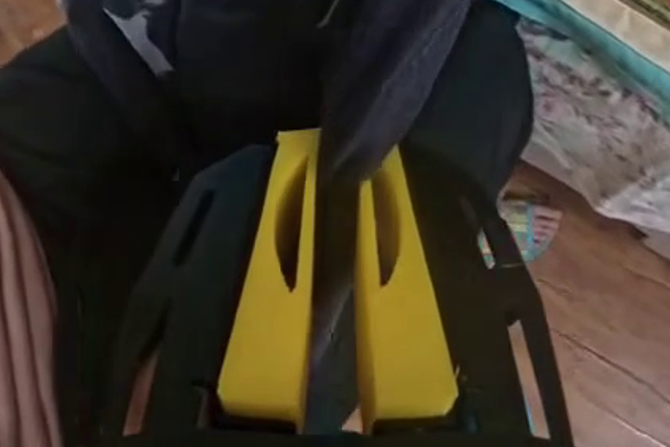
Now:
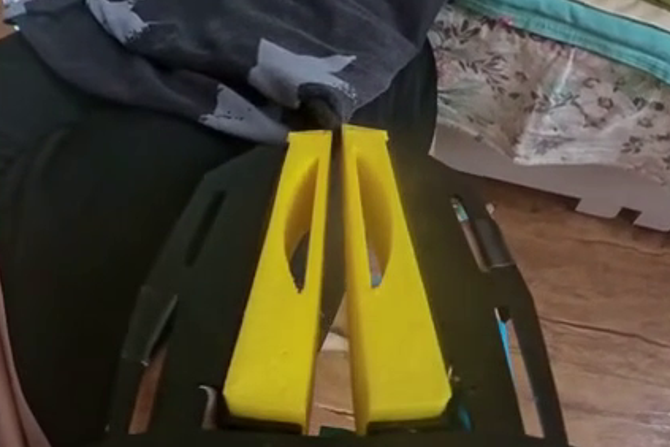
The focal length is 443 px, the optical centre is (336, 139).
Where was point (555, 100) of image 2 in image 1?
[662, 185]
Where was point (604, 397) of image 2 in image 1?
[595, 430]
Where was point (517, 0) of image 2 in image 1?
[666, 90]
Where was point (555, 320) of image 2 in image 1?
[580, 345]
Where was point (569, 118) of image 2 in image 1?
[669, 201]
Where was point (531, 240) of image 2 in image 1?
[586, 257]
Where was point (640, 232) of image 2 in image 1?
out of view
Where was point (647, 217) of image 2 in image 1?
out of view
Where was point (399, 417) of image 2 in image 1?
on the gripper
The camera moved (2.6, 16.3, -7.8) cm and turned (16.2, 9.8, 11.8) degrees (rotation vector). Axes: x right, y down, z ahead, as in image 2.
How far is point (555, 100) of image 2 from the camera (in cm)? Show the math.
Same point in image 1: (662, 185)
Lens distortion: too large to triangulate
Depth by eye ≈ 55.1 cm
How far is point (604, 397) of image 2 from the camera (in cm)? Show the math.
Same point in image 1: (595, 430)
Lens distortion: too large to triangulate
Depth by eye ≈ 68.5 cm
